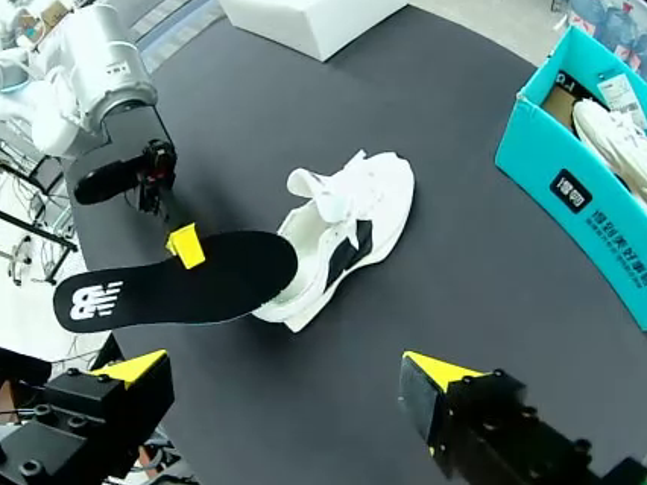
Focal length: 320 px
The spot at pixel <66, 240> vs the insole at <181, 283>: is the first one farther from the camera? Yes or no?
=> yes
